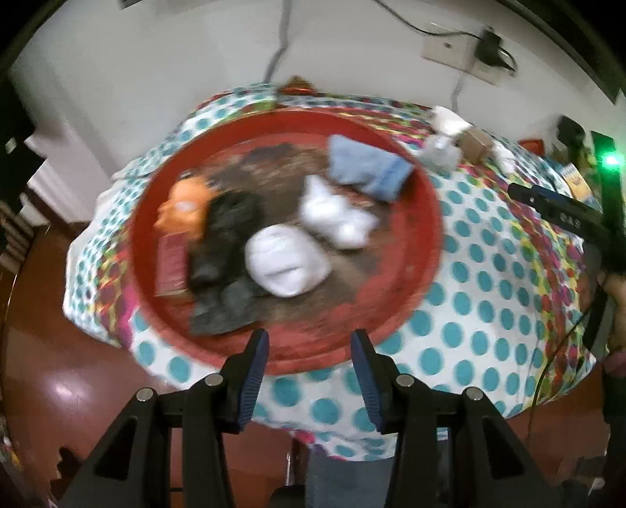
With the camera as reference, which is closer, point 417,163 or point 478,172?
point 417,163

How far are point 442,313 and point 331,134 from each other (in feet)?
0.863

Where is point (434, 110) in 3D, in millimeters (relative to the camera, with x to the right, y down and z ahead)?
(207, -263, 291)

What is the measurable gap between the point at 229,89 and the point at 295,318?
1.469 ft

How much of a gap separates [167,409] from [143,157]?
730 mm

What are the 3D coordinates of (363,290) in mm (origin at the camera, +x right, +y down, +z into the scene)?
(47, 18, 204)

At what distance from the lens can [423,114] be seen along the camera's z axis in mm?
345

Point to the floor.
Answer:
(66, 390)

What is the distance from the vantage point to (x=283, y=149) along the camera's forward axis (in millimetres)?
290

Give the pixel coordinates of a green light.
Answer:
(610, 159)

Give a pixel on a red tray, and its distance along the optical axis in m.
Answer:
[423, 218], 0.218 m

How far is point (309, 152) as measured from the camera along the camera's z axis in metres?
0.285

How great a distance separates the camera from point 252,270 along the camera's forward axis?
0.601ft

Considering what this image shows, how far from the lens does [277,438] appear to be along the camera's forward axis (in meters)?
0.616

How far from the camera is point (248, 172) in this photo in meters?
0.272

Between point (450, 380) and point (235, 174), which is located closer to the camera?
point (450, 380)

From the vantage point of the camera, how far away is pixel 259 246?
0.581ft

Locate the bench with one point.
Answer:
(488, 296)

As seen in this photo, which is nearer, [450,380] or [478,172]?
[450,380]

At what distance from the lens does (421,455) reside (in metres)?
0.043

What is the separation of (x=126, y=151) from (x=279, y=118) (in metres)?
0.602
